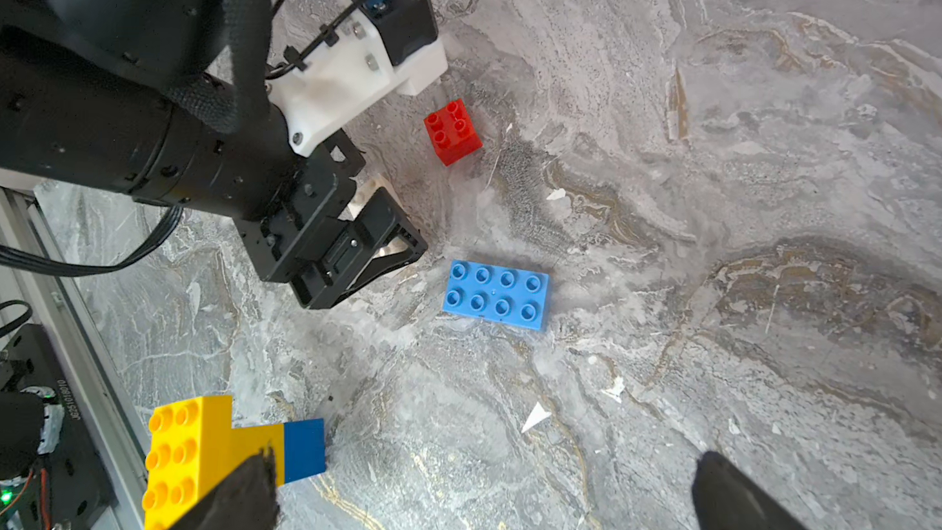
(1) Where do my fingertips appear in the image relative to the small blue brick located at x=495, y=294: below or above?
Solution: below
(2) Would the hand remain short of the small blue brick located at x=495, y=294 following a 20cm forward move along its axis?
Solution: no
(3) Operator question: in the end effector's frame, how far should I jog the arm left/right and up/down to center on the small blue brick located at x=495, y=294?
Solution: right: 0.3cm; down: 6.5cm
